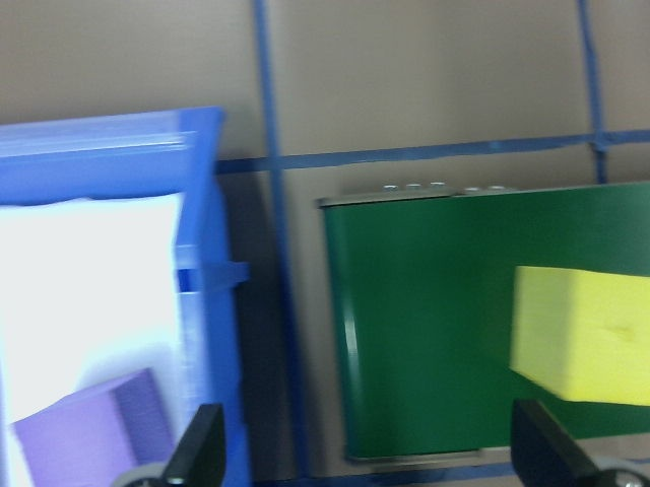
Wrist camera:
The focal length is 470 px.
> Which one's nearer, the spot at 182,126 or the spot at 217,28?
the spot at 182,126
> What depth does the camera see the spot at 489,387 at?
272 mm
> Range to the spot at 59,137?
284 mm
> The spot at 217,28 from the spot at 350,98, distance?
112 mm
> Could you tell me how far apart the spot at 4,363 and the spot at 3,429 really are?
43 mm
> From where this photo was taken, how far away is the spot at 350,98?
348 mm
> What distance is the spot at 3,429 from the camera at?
307 mm
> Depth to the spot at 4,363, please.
309 mm
